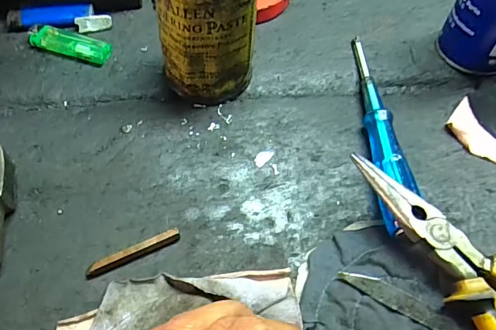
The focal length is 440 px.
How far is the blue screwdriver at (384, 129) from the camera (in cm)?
33.6
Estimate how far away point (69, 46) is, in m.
0.389
